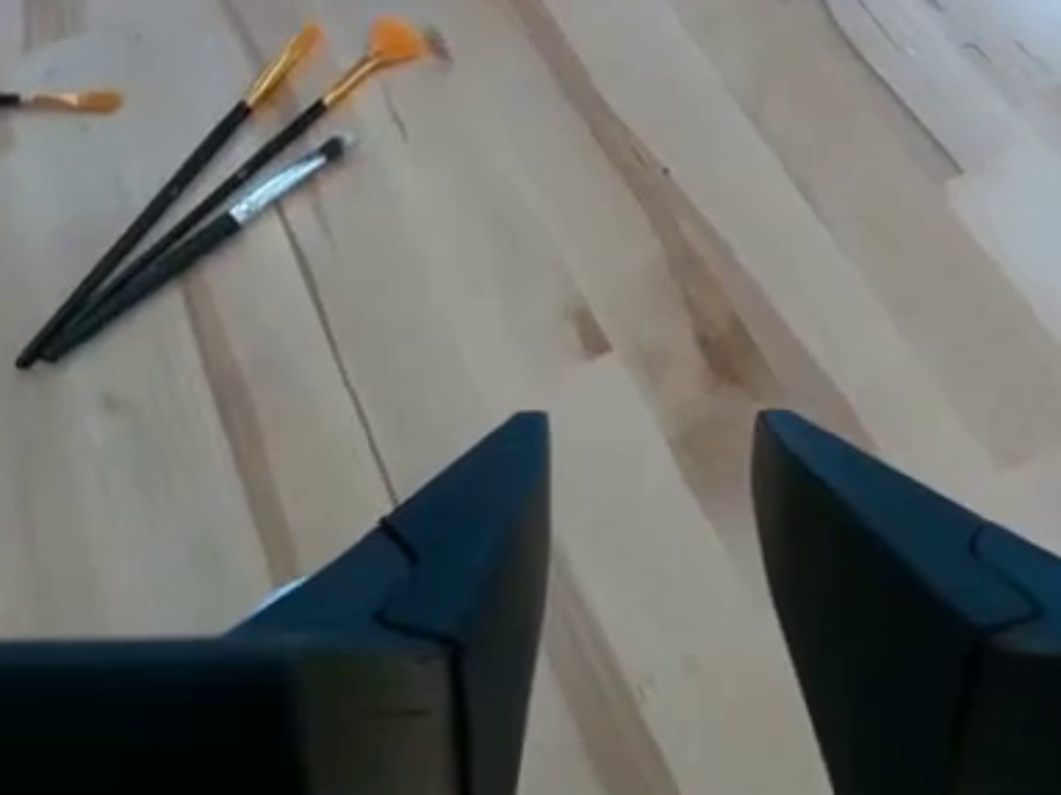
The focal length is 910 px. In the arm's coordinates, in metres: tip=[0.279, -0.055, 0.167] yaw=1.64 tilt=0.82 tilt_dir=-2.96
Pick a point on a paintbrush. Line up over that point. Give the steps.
Paintbrush: at (217, 231)
Where the gripper would land: (695, 630)
Gap right in the image: about -0.169 m
Gap up in the image: about 0.141 m
Image right, in the arm's axes = (cos(yaw), sin(yaw)) = (cos(1.64), sin(1.64)) = (-0.069, 0.998)
Image up, in the arm's axes = (-sin(yaw), cos(yaw)) = (-0.998, -0.069)
Move = gap right * image right + gap up * image up = -0.169 * (-0.069, 0.998) + 0.141 * (-0.998, -0.069) = (-0.129, -0.178) m
Target = tip + move = (0.279, -0.055) + (-0.129, -0.178) = (0.150, -0.233) m
Length of the move = sqrt((-0.129)^2 + (-0.178)^2) = 0.220 m
Already lined up (within 0.02 m)? 0.220 >= 0.02, so no
